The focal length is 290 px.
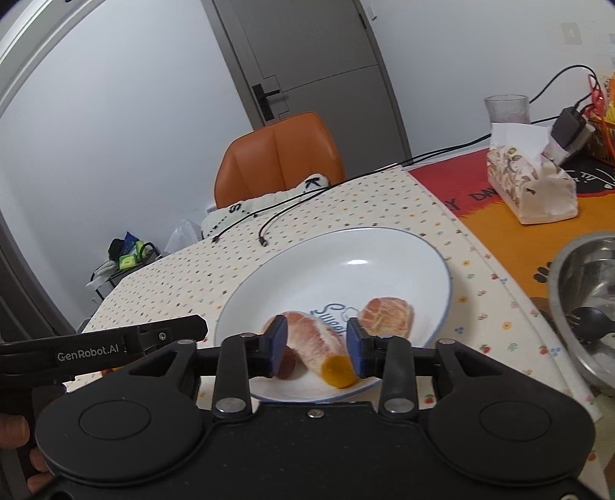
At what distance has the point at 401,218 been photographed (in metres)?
0.37

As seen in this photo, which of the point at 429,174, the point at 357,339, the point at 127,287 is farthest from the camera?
the point at 127,287

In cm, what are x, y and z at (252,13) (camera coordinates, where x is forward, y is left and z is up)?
(120.1, 37.0, 140.3)

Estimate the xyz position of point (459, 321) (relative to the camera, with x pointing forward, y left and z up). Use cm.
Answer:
(20.2, -11.2, -5.2)

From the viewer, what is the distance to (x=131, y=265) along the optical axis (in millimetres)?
1651

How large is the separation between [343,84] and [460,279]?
160.4 cm

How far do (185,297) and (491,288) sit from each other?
39.6 cm

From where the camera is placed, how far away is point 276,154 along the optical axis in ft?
2.99

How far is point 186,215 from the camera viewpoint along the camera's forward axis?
178.0 centimetres

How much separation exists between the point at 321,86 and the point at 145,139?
1.16 m

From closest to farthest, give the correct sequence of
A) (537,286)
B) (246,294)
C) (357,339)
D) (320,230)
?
(357,339) → (537,286) → (246,294) → (320,230)

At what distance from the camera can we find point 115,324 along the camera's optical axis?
1.346 feet

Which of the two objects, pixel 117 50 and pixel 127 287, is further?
pixel 117 50

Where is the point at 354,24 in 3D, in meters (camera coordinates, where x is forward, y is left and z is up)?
(1.286, -0.225, 1.360)

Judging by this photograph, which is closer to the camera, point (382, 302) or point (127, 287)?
point (382, 302)

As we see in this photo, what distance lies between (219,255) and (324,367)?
14.07 inches

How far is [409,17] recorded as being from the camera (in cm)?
88.0

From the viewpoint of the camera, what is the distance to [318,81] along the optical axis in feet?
4.78

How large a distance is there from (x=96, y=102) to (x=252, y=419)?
2.21 m

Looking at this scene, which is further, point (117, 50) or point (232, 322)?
point (117, 50)

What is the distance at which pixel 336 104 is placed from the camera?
5.030 ft

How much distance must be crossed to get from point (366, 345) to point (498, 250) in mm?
231

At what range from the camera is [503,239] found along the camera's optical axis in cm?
26.3
